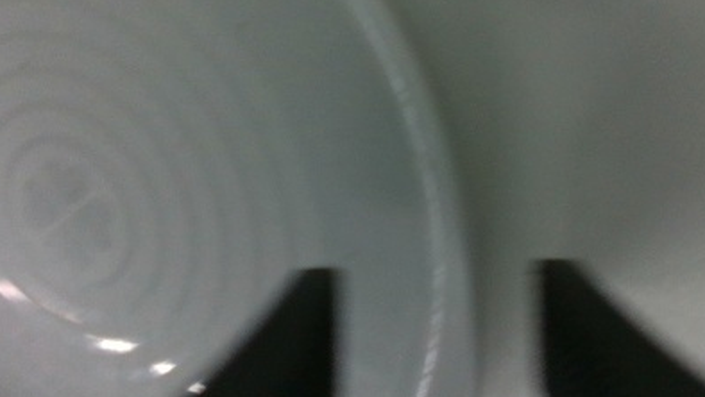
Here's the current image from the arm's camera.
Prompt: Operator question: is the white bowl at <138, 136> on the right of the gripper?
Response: no

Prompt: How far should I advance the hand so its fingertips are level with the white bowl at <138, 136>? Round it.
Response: Approx. 4 cm.

